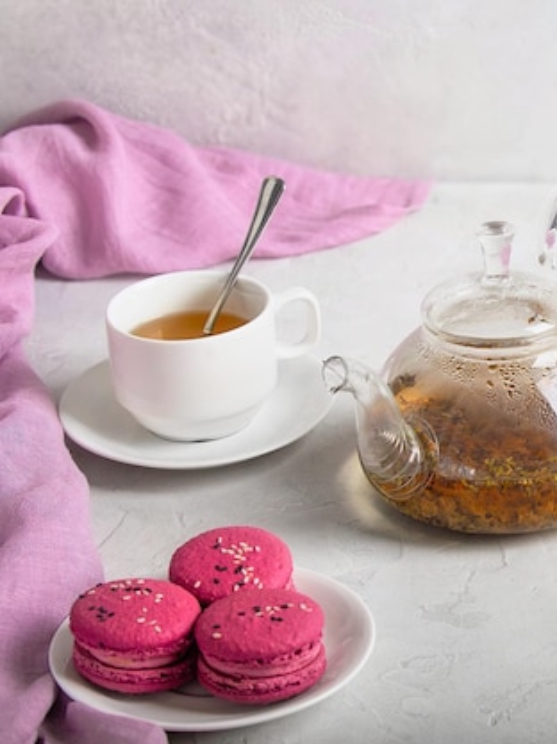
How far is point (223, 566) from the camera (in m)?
1.11
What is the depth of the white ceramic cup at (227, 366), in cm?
125.0
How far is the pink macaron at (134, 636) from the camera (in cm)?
106.1
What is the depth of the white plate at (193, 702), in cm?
106.8
